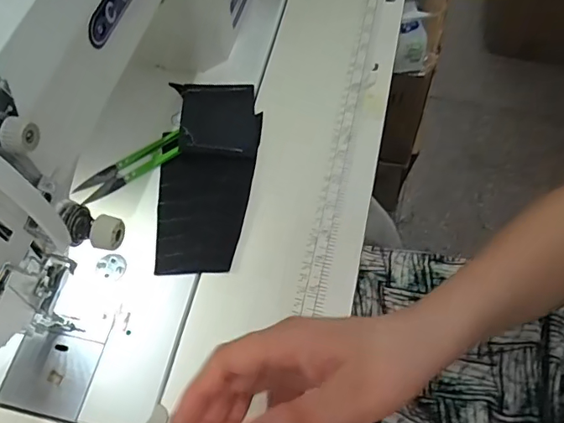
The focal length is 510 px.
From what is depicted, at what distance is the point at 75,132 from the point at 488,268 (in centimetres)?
27.3

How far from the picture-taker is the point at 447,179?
115.2cm

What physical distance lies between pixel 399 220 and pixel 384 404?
96.0 centimetres

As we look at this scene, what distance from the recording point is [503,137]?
1.160 meters

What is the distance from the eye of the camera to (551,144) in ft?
4.008

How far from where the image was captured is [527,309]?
1.131 feet

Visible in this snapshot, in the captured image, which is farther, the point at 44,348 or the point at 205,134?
the point at 205,134

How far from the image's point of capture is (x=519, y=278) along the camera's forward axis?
33.0cm

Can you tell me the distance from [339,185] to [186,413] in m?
0.225

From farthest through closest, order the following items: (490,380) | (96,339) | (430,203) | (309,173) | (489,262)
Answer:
1. (430,203)
2. (490,380)
3. (309,173)
4. (96,339)
5. (489,262)

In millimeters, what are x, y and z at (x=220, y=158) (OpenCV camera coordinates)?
(-53, -46, 438)

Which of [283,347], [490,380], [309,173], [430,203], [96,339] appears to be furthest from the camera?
[430,203]

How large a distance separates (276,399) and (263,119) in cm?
24.1

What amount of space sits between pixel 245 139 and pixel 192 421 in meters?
0.246

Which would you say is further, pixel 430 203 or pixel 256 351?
pixel 430 203

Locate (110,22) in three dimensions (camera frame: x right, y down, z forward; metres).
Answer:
(-0.097, -0.107, 0.289)

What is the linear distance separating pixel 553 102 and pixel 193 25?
108.7 centimetres

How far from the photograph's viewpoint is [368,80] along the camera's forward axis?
47.4cm

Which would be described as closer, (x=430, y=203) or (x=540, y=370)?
(x=540, y=370)

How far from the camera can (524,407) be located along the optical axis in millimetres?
448

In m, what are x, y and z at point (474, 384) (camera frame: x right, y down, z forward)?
(0.180, 0.162, 0.476)

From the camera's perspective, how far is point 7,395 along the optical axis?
0.365m

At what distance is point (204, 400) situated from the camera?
0.283 m
